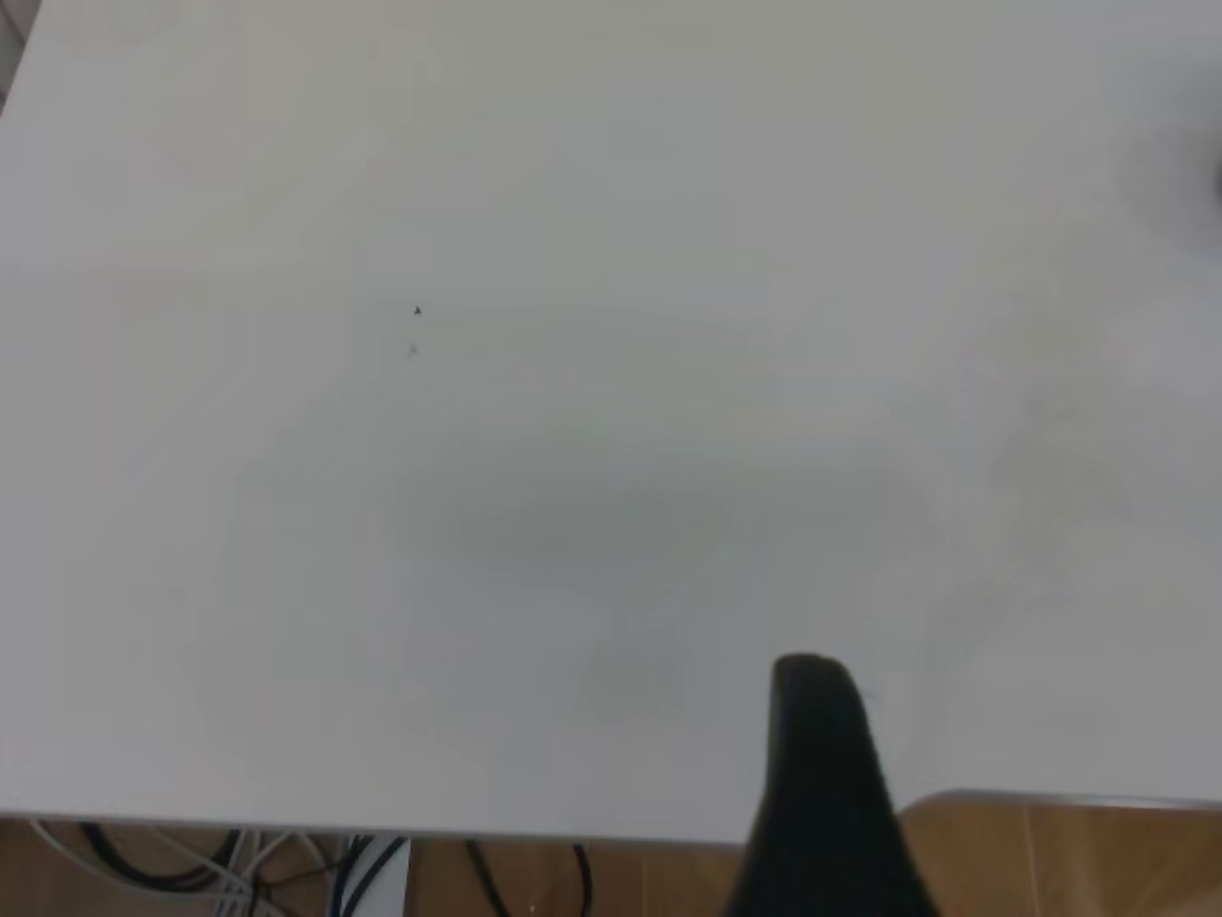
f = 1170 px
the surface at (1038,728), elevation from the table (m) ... 0.000
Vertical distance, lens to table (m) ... 0.464
